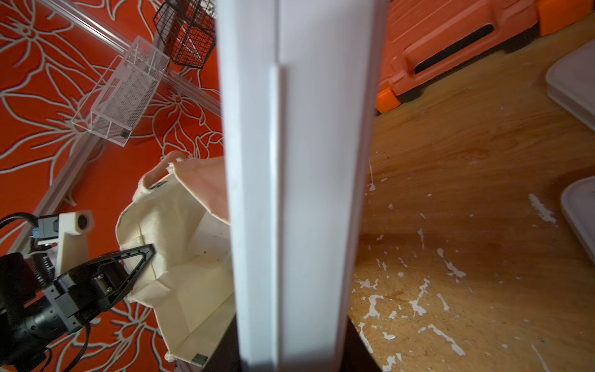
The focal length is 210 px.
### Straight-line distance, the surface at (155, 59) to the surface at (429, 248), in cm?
~78.1 centimeters

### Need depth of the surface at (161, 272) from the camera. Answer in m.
It's 0.313 meters away.

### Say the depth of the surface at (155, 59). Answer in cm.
Around 60.8 centimeters.

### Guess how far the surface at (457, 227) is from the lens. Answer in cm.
That's 23.2 centimeters.

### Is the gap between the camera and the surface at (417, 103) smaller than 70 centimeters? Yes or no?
Yes

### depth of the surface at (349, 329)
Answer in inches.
That's 2.8 inches.

